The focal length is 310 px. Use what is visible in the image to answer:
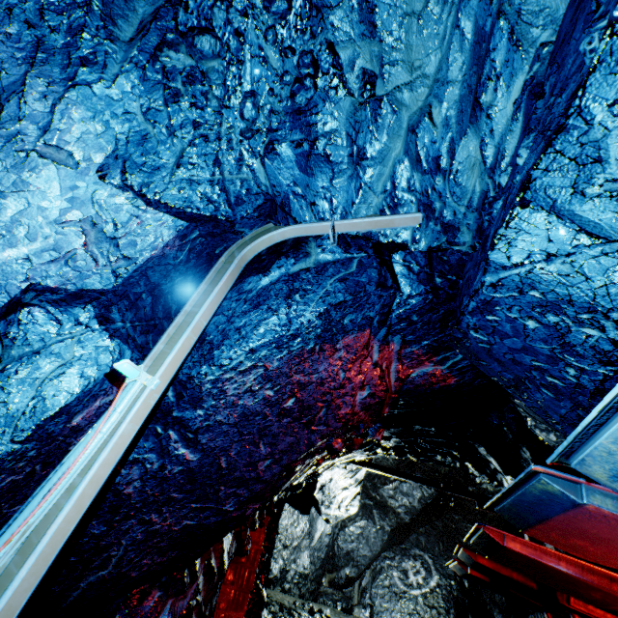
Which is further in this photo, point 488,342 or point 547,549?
point 547,549

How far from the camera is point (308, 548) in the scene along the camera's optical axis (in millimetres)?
13180

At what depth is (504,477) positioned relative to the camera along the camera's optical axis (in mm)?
5598

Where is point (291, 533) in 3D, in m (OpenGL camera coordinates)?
(-0.73, -9.14, -12.59)

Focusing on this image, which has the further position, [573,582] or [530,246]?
[573,582]

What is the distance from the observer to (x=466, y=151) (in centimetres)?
212

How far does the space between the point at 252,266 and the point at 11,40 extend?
6.71 ft

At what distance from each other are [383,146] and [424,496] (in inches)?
675

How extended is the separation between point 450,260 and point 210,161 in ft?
7.56

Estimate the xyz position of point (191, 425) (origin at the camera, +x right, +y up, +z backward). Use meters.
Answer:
(-0.98, -0.97, -2.58)

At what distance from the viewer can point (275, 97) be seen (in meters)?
2.40

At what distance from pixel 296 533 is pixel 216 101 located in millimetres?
15085

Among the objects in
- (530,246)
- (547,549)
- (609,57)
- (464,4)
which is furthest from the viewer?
(547,549)

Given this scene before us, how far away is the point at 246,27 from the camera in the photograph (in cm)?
212

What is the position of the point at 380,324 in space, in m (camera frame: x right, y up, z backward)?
(0.68, -0.15, -2.91)

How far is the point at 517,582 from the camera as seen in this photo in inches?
255

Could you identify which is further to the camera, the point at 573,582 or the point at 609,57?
the point at 573,582

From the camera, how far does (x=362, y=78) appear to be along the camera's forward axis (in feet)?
7.47

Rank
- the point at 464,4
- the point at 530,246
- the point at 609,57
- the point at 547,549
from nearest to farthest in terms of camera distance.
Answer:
the point at 609,57, the point at 530,246, the point at 464,4, the point at 547,549

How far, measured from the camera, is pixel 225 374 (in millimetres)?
2498

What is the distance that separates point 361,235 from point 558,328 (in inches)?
65.6

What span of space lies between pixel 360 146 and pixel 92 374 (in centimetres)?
265

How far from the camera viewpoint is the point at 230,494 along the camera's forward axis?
298 cm
